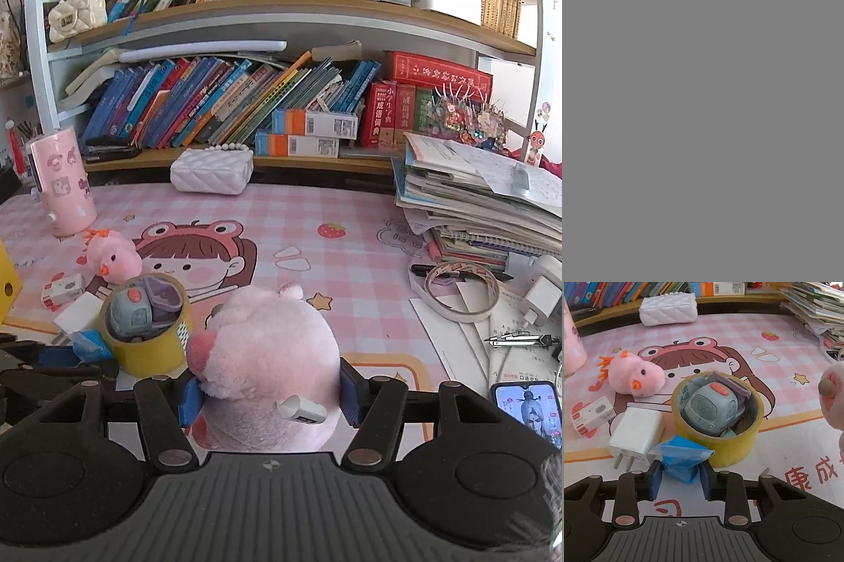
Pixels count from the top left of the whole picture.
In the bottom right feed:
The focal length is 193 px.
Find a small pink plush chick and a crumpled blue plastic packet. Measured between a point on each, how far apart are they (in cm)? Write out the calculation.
Small pink plush chick: at (635, 377), depth ≈ 21.4 cm
Crumpled blue plastic packet: at (682, 459), depth ≈ 12.8 cm
Gap across the image ≈ 9.1 cm
Depth gap = 21.4 - 12.8 = 8.6 cm
Distance = √(gap across the image² + depth gap²) = √(9.1² + 8.6²) = 12.5 cm
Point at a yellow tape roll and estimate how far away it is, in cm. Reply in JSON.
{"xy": [718, 420], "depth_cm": 14.6}
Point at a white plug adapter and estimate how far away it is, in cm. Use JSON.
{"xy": [636, 437], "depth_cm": 17.0}
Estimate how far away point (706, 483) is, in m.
0.103
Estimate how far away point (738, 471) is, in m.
0.166
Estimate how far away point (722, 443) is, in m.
0.142
